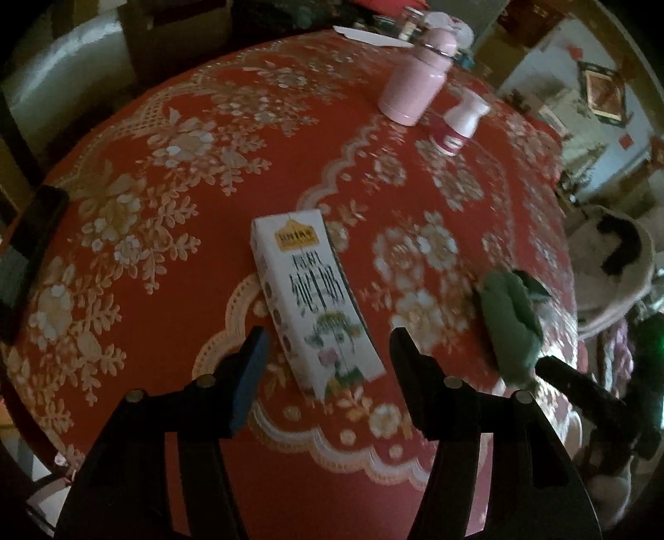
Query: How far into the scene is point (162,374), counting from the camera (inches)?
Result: 5.4 inches
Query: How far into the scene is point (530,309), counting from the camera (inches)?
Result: 7.6 inches
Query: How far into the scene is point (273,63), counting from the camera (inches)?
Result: 12.6 inches
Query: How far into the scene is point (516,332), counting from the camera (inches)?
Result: 7.5 inches
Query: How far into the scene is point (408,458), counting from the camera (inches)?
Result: 6.2 inches
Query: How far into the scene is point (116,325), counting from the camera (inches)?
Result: 5.3 inches
